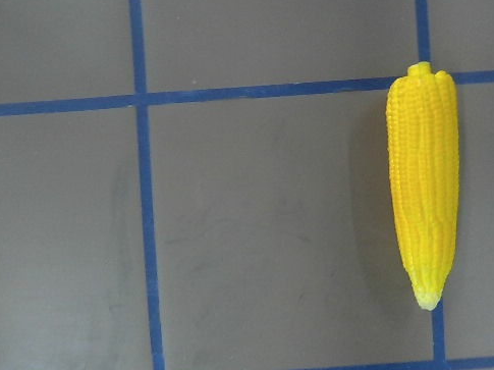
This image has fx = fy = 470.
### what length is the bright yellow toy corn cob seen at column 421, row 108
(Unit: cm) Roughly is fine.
19 centimeters

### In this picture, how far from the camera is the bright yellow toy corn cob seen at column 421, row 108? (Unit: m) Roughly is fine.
0.34 meters

